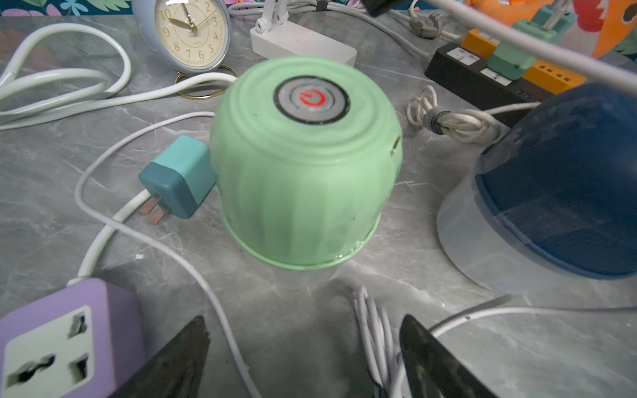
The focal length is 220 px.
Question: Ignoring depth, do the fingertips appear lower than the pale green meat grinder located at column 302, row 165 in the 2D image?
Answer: Yes.

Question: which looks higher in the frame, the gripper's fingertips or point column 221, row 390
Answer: The gripper's fingertips.

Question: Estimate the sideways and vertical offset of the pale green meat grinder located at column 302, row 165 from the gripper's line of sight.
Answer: Left 0.1 in and up 2.6 in.

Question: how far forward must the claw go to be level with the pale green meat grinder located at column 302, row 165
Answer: 0.3 in.

